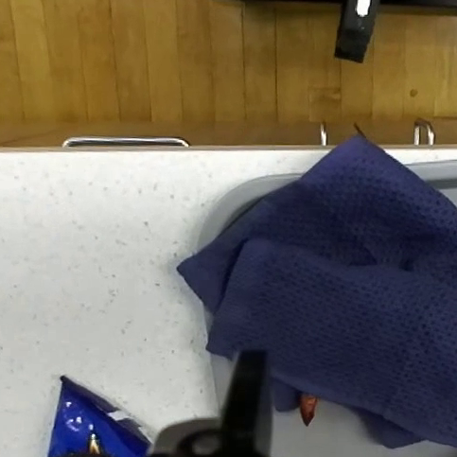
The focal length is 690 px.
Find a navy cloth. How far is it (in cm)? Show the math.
Position in the image: (352, 282)
Edge pixels: (274, 191), (452, 445)
Size in the image = sqrt((452 - 274)**2 + (445 - 191)**2) = 310 px
Actual size ~ 19.5 cm
Depth = focal length * actual size / size in the image = 690 * 19.5 / 310 = 43.4 cm
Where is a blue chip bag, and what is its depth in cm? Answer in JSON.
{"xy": [96, 427], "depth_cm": 47.0}
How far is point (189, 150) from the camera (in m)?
0.451
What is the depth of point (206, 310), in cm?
47.9
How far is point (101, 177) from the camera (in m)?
0.454
